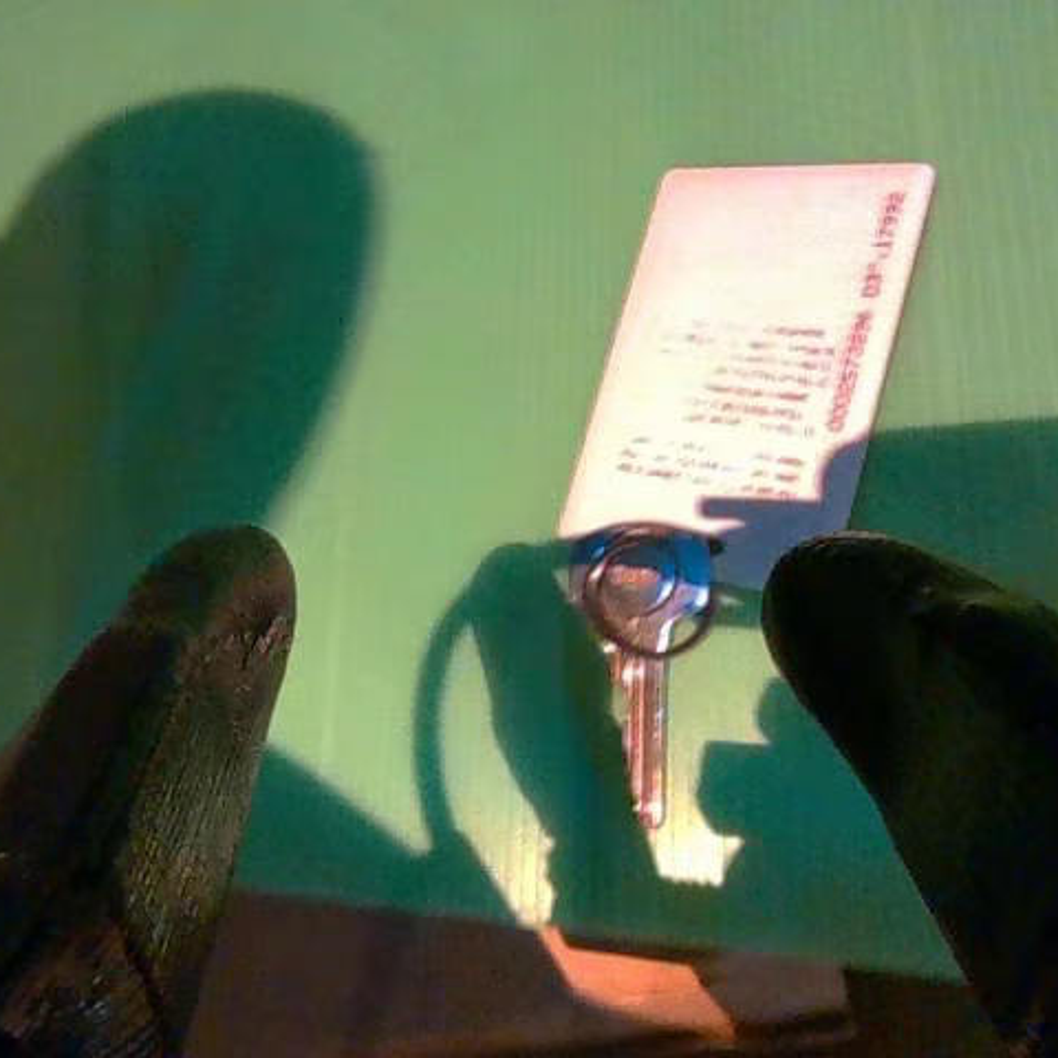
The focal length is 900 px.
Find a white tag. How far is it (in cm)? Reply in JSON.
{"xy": [752, 342], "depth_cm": 16.9}
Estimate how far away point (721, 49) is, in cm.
18.7
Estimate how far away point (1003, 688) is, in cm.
7.0
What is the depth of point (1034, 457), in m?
0.145
